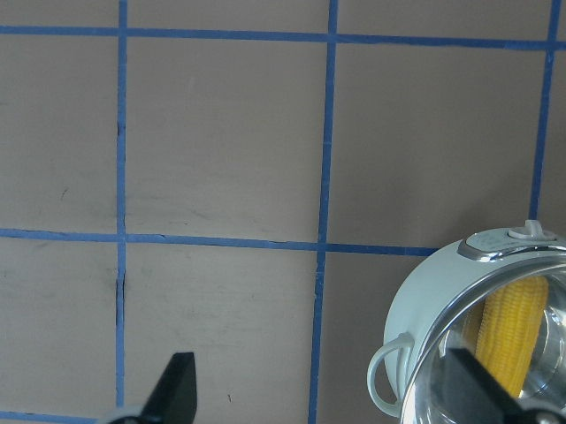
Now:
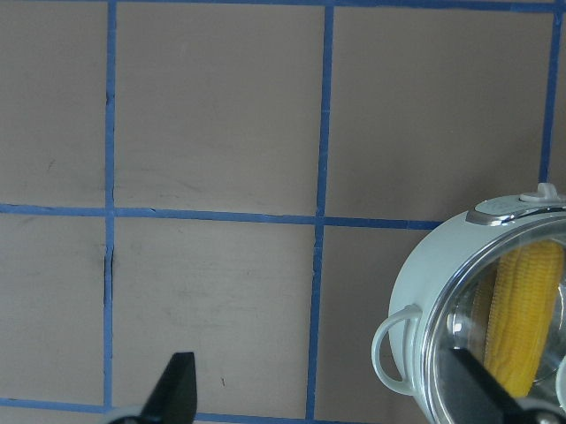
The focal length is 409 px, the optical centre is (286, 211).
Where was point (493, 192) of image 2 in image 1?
[486, 220]
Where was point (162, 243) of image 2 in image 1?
[171, 267]
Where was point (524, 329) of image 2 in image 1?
[512, 356]
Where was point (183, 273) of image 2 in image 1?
[191, 296]
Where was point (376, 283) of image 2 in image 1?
[374, 305]
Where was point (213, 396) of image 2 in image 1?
[220, 411]
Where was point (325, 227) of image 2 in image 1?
[327, 253]
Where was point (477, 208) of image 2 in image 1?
[468, 242]
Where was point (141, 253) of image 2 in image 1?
[151, 277]
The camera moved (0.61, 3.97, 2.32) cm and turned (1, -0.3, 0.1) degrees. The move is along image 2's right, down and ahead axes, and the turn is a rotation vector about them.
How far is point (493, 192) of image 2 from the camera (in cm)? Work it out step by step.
Match in image 1: (486, 220)
Lens distortion: small
With the camera's turn undone = (486, 220) rotated by (-1, 0.3, -0.1) degrees = (489, 227)
Parallax in y = 227 − 192 = 35 px
Pixels from centre = 227 − 211 = 16 px
Depth = (focal length × move down − pixels from centre × move ahead) ÷ parallax = (409 × 3.97 − 16 × 2.32) ÷ 35 = (1623.73 − 37.12) ÷ 35 = 1586.61 ÷ 35 = 45.3 cm
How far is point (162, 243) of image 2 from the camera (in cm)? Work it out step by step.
Match in image 1: (171, 267)
Lens distortion: small
With the camera's turn undone = (171, 267) rotated by (-1, 0.3, -0.1) degrees = (173, 274)
Parallax in y = 274 − 243 = 31 px
Pixels from centre = 274 − 211 = 63 px
Depth = (focal length × move down − pixels from centre × move ahead) ÷ parallax = (409 × 3.97 − 63 × 2.32) ÷ 31 = (1623.73 − 146.16) ÷ 31 = 1477.57 ÷ 31 = 47.7 cm
